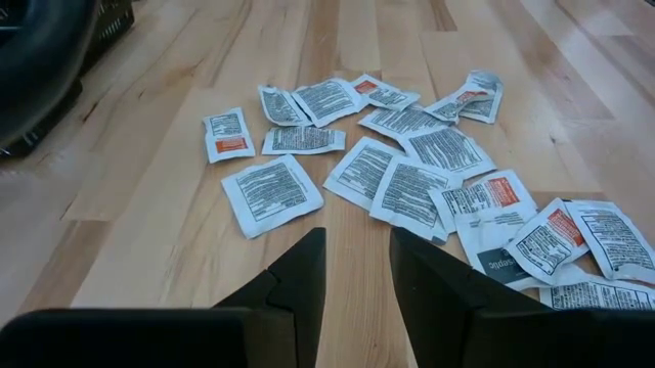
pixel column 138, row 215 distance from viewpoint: 0.212 m
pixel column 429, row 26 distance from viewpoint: 0.368 m
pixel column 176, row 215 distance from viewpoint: 0.211 m
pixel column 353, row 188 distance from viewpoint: 0.217 m
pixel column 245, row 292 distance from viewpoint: 0.064 m
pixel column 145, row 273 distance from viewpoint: 0.185 m
